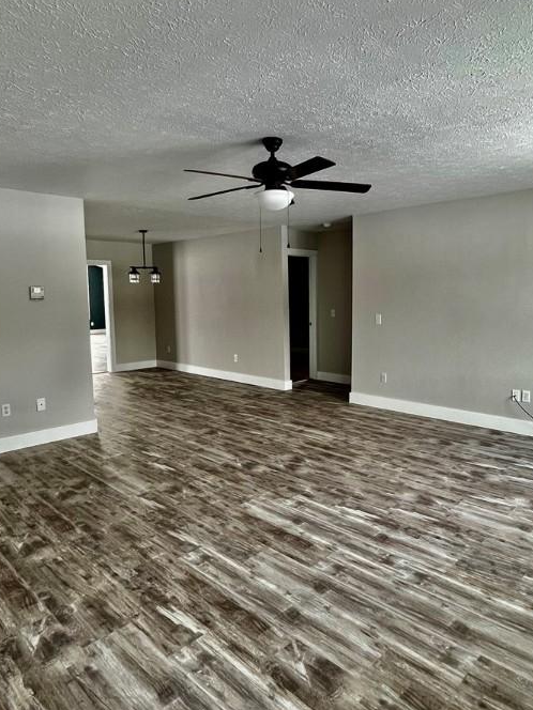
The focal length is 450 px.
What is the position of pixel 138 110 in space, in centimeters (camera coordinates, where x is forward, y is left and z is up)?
(246, 71, 136)

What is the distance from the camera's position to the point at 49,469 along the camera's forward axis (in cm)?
404

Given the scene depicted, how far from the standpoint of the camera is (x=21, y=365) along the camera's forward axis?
4.57 metres

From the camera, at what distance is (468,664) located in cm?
188

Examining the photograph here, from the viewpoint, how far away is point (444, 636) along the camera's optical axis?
203 cm

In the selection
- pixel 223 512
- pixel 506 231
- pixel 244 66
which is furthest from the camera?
pixel 506 231

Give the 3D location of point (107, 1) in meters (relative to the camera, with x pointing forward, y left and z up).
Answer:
(1.54, 0.55, 1.24)

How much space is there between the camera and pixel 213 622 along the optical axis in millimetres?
2138

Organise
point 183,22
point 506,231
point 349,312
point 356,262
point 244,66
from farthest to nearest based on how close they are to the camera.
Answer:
point 349,312 > point 356,262 > point 506,231 > point 244,66 > point 183,22

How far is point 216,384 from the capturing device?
25.1 feet

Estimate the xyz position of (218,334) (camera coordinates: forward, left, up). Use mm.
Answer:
(8056, 846, 379)

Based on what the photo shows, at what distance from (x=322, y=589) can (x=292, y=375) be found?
19.3 ft

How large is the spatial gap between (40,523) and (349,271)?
5.59 m

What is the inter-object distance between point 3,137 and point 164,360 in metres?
6.75

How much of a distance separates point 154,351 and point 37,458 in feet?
17.6

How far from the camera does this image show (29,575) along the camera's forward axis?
8.25 ft

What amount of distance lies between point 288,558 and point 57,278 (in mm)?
3684

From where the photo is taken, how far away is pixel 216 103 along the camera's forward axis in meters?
2.37

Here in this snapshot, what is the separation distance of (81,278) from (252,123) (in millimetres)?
2950

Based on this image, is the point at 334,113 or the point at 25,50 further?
the point at 334,113

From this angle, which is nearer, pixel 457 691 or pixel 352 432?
pixel 457 691

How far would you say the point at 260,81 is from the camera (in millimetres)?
2140

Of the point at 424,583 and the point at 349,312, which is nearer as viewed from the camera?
the point at 424,583
